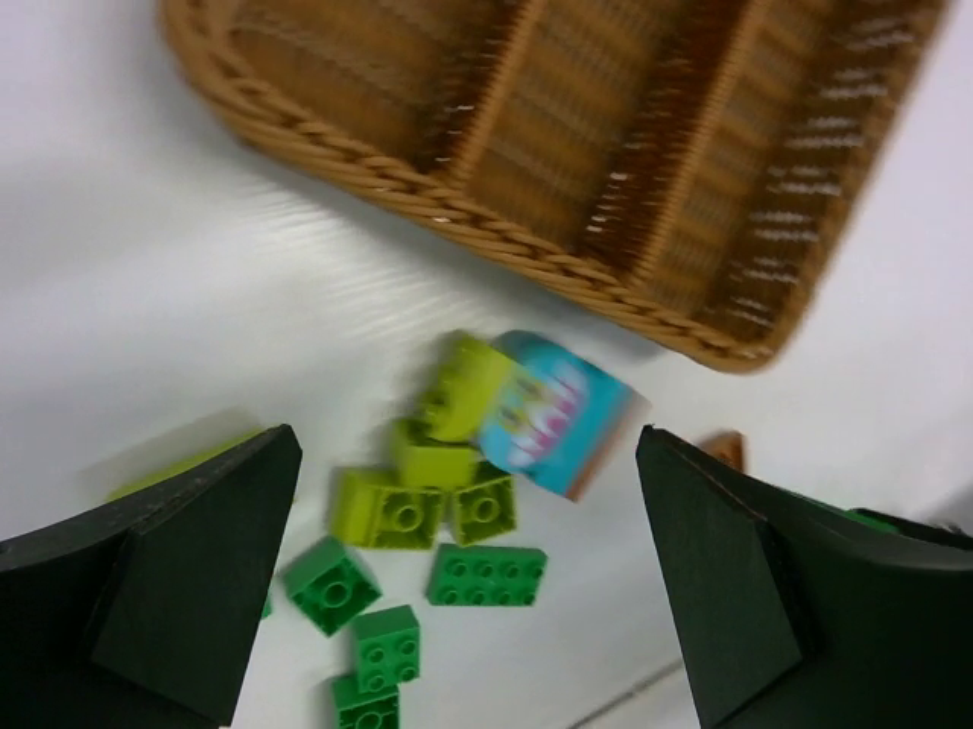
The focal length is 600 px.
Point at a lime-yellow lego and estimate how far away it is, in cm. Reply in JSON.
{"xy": [376, 515], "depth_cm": 27.0}
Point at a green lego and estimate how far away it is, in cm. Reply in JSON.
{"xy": [329, 585], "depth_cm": 27.1}
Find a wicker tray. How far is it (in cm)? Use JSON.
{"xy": [660, 158], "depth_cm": 25.9}
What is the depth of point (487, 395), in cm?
26.4
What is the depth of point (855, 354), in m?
0.41
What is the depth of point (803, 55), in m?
0.32
